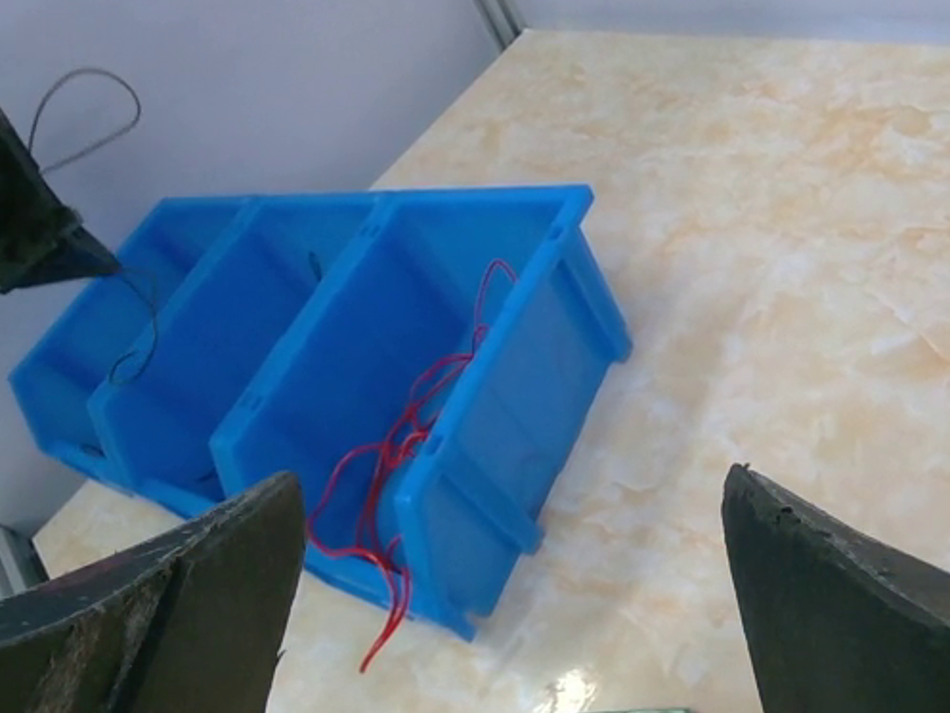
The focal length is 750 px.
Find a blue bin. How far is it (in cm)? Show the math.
Pixel: (62, 371)
Edges: (54, 456), (168, 199)
Apparent size = √((168 − 54)² + (456 − 199)²) = 281 px
True size ≈ 23.8 cm
Distance = focal length × true size ÷ apparent size = 750 × 23.8 ÷ 281 = 63.5 cm
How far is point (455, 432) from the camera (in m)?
0.351
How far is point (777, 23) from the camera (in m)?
0.621
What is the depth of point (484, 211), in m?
0.454
